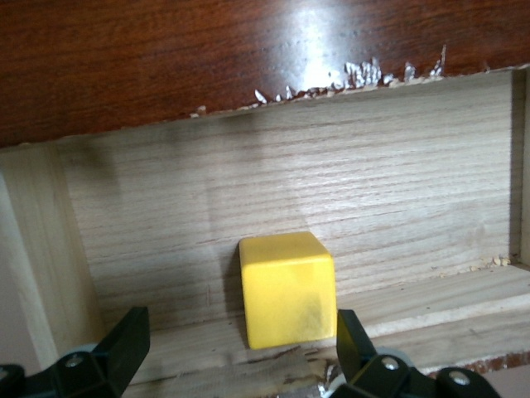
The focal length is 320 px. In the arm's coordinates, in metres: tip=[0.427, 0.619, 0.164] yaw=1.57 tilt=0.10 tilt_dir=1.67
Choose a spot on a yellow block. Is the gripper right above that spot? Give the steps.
Yellow block: at (287, 269)
Going straight down, the gripper lands at: (245, 315)
Error right in the picture ≈ 0.022 m
Error up in the picture ≈ 0.024 m
Picture right, in the arm's axes = (cos(yaw), sin(yaw)) = (cos(1.57), sin(1.57)) = (0.001, 1.000)
Picture up, in the arm's axes = (-sin(yaw), cos(yaw)) = (-1.000, 0.001)
Move = error right × picture right + error up × picture up = 0.022 × (0.001, 1.000) + 0.024 × (-1.000, 0.001) = (-0.024, 0.022) m
Goal = tip + move = (0.427, 0.619) + (-0.024, 0.022) = (0.403, 0.641) m
Length of the move = √((-0.024)² + 0.022²) = 0.033 m
Lined up (within 0.02 m)? 0.033 ≥ 0.02, so no
